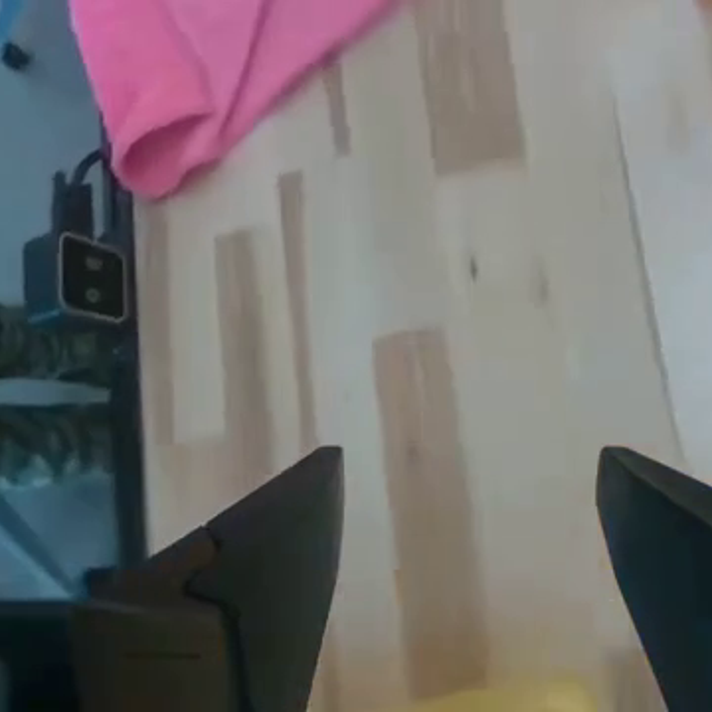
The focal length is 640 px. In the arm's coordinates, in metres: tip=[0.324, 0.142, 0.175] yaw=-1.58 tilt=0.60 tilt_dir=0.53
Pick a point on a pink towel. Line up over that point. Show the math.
Pink towel: pixel (194, 60)
Spot straight below the gripper: (571, 461)
Error right in the picture ≈ -0.203 m
Error up in the picture ≈ 0.226 m
Picture right, in the arm's axes = (cos(yaw), sin(yaw)) = (cos(-1.58), sin(-1.58)) = (-0.009, -1.000)
Picture up, in the arm's axes = (-sin(yaw), cos(yaw)) = (1.000, -0.009)
Move = error right × picture right + error up × picture up = -0.203 × (-0.009, -1.000) + 0.226 × (1.000, -0.009) = (0.228, 0.201) m
Goal = tip + move = (0.324, 0.142) + (0.228, 0.201) = (0.552, 0.343) m
Distance to move = √(0.228² + 0.201²) = 0.304 m
Lined up before the move (within 0.02 m)? 0.304 ≥ 0.02, so no
